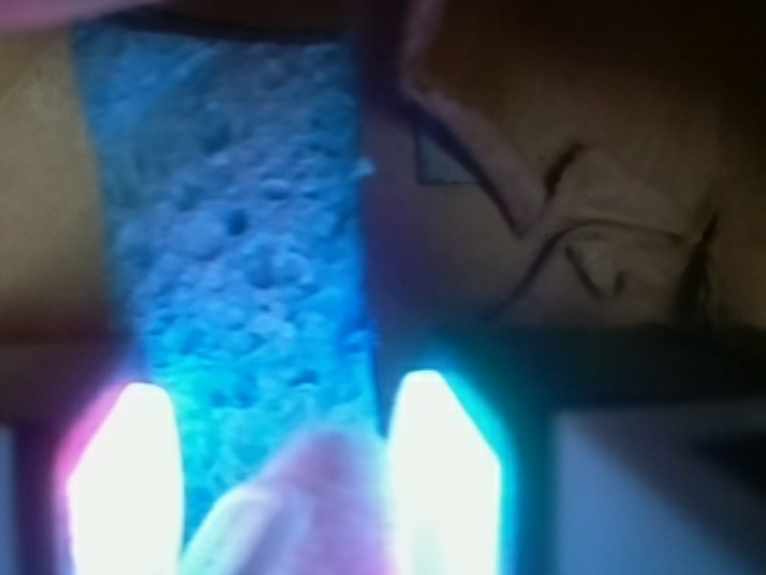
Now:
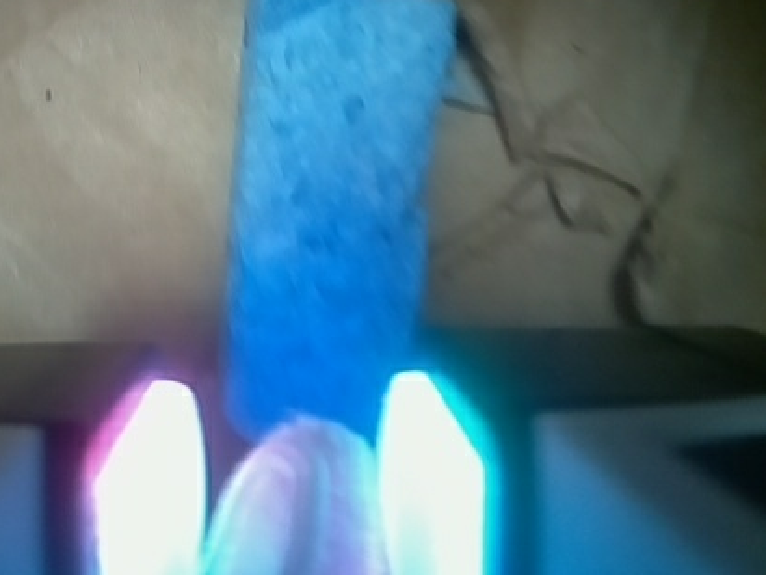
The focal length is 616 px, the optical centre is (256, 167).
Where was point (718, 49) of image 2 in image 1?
[741, 35]
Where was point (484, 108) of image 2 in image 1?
[469, 181]
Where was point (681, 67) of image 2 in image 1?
[701, 71]
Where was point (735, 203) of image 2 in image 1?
out of view
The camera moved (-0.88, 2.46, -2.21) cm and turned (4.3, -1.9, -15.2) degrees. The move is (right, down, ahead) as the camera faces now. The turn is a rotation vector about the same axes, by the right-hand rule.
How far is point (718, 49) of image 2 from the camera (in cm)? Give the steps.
Match in image 1: (741, 35)
Lens distortion: too large to triangulate
Depth by eye ≈ 9.3 cm
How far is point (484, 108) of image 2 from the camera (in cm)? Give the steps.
Match in image 1: (469, 181)
Lens distortion: small
Without the rotation = (469, 181) rotated by (-4.3, 1.9, 15.2) degrees = (476, 287)
Shift in y = 287 - 108 = 179 px
Pixels from centre = 287 - 167 = 120 px
Depth = (focal length · move down - pixels from centre · move ahead) / shift = (616 · 2.46 - 120 · (-2.21)) / 179 = (1515.36 - (-265.2)) / 179 = 1780.56 / 179 = 9.9 cm
